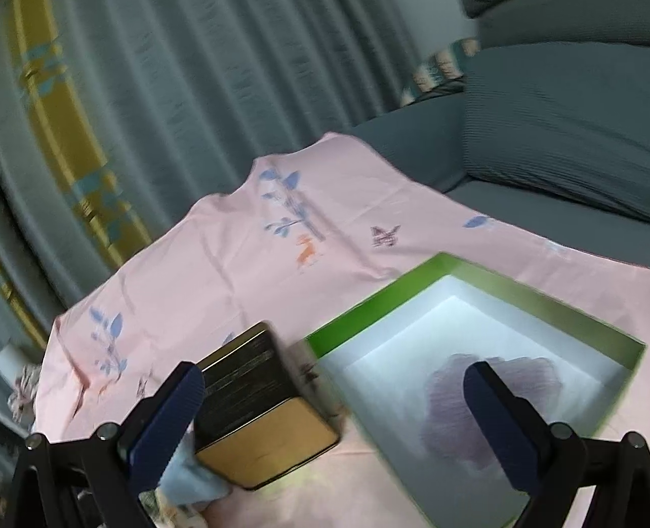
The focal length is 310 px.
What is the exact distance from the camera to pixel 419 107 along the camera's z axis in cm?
80.4

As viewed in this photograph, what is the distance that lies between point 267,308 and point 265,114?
787mm

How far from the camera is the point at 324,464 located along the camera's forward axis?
26.1 centimetres

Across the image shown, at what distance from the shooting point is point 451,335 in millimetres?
332

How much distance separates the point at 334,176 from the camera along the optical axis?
2.186 feet

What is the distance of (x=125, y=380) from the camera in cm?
56.8

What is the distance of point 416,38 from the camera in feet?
3.534

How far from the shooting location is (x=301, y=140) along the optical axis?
3.606ft

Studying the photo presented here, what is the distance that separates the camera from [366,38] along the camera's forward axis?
1028 mm

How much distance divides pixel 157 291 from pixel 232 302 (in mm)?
194

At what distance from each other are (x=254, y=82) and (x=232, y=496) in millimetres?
1169

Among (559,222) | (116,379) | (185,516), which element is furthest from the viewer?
(116,379)

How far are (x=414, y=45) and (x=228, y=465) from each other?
1.536 metres

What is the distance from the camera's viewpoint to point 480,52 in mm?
588

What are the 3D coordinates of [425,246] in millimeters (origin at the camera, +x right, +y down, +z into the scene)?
(172, -31, 512)

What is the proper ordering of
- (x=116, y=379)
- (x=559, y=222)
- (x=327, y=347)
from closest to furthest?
(x=327, y=347) < (x=559, y=222) < (x=116, y=379)

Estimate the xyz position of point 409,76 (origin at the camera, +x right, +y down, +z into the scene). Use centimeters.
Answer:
(35.3, -81.3, 113.2)

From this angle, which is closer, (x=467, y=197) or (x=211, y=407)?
(x=211, y=407)

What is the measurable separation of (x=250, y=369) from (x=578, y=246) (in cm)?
49.4

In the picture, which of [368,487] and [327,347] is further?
[327,347]

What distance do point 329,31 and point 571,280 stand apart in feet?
4.025

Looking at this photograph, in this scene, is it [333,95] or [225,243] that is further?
[333,95]

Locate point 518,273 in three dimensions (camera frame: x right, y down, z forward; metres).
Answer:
(0.267, 0.011, 0.371)
